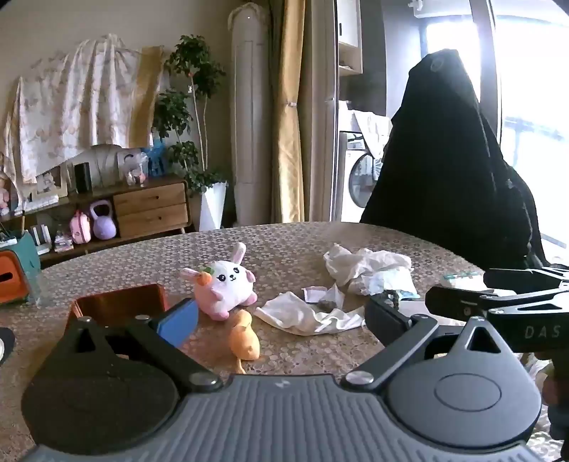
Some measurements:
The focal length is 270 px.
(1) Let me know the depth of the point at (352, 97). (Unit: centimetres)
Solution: 225.9cm
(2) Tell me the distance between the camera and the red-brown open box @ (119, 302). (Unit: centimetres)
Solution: 40.4cm
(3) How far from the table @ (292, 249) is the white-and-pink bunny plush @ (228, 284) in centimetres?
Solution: 30.5cm
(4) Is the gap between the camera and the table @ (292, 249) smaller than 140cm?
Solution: yes
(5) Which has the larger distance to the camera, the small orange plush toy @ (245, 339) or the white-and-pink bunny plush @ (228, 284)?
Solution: the white-and-pink bunny plush
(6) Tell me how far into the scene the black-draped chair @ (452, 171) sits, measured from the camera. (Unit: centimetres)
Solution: 76.3cm
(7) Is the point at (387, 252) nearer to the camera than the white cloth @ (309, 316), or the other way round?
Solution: the white cloth @ (309, 316)
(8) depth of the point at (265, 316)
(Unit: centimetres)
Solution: 43.6cm
